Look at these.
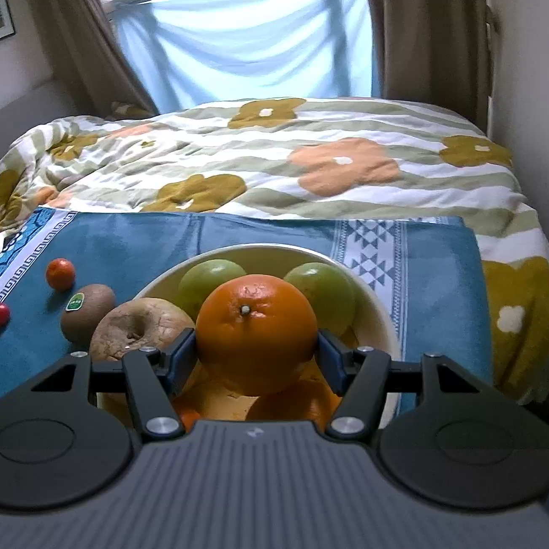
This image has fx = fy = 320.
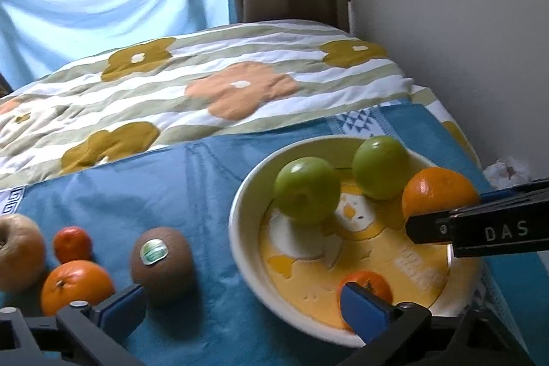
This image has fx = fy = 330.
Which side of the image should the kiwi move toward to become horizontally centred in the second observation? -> Right.
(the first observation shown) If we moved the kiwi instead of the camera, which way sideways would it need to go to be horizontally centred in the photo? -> Right.
